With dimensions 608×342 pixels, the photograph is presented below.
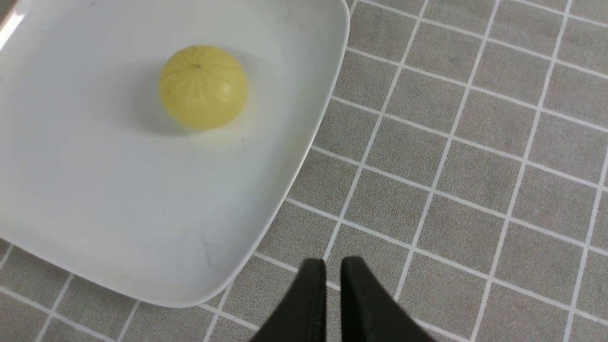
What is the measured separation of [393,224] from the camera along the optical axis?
27.2 centimetres

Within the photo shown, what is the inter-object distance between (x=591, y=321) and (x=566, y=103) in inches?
5.48

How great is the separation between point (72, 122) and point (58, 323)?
0.435 feet

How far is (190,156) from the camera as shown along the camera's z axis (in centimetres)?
28.6

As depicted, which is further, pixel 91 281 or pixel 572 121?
pixel 572 121

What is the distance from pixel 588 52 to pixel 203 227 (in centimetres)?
28.8

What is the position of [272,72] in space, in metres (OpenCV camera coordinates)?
(-0.028, -0.075, 0.301)

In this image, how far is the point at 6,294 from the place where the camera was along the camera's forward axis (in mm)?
272

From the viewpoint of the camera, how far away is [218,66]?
0.260 m

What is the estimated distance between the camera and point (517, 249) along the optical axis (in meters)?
0.263

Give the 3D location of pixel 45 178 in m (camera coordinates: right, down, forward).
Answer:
(-0.178, 0.000, 0.289)

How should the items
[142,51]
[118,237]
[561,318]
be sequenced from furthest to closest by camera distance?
[142,51] > [118,237] > [561,318]

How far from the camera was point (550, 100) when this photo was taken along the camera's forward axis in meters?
0.291

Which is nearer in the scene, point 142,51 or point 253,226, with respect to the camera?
point 253,226

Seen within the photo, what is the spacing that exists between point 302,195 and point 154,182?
9.8 cm

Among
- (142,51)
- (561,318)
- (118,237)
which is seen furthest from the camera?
(142,51)

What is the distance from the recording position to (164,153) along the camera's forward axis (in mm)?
289

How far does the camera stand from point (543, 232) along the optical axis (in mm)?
265

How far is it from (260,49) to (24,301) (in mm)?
224

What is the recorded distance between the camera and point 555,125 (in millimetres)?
285

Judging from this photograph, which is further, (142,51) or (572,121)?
(142,51)

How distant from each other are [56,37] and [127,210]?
0.149 m

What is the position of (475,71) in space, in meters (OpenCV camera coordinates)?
(0.113, -0.075, 0.301)
